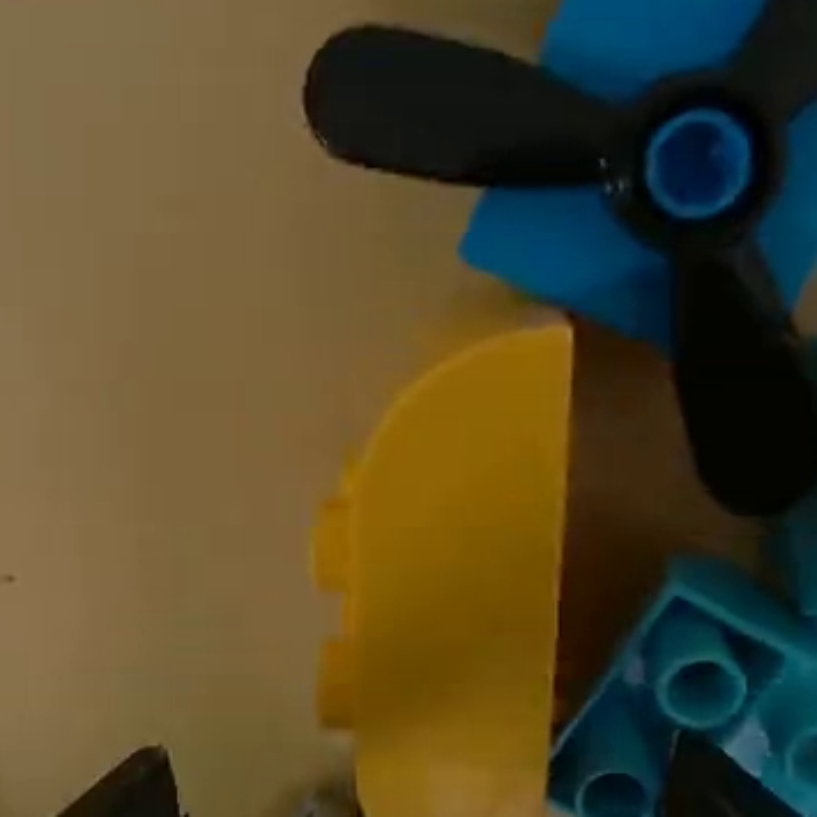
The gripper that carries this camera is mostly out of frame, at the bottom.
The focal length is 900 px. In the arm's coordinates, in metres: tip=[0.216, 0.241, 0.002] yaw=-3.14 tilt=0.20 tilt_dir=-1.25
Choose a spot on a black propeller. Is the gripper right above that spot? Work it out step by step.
Black propeller: at (721, 155)
Spot straight below the gripper: (417, 788)
Error right in the picture: about 0.026 m
Error up in the picture: about 0.064 m
Picture right, in the arm's axes = (cos(yaw), sin(yaw)) = (cos(-3.14), sin(-3.14)) = (-1.000, -0.002)
Picture up, in the arm's axes = (-sin(yaw), cos(yaw)) = (0.002, -1.000)
Move = error right * picture right + error up * picture up = 0.026 * (-1.000, -0.002) + 0.064 * (0.002, -1.000) = (-0.026, -0.064) m
New position = tip + move = (0.216, 0.241) + (-0.026, -0.064) = (0.190, 0.177) m
Length of the move = sqrt((-0.026)^2 + (-0.064)^2) = 0.069 m
Lined up (within 0.02 m)? 0.069 >= 0.02, so no
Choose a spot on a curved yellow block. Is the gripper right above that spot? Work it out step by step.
Curved yellow block: at (461, 617)
Spot straight below the gripper: (417, 788)
Error right in the picture: about 0.004 m
Error up in the picture: about 0.022 m
Picture right, in the arm's axes = (cos(yaw), sin(yaw)) = (cos(-3.14), sin(-3.14)) = (-1.000, -0.002)
Picture up, in the arm's axes = (-sin(yaw), cos(yaw)) = (0.002, -1.000)
Move = error right * picture right + error up * picture up = 0.004 * (-1.000, -0.002) + 0.022 * (0.002, -1.000) = (-0.004, -0.022) m
New position = tip + move = (0.216, 0.241) + (-0.004, -0.022) = (0.212, 0.219) m
Length of the move = sqrt((-0.004)^2 + (-0.022)^2) = 0.022 m
Lined up (within 0.02 m)? 0.022 >= 0.02, so no
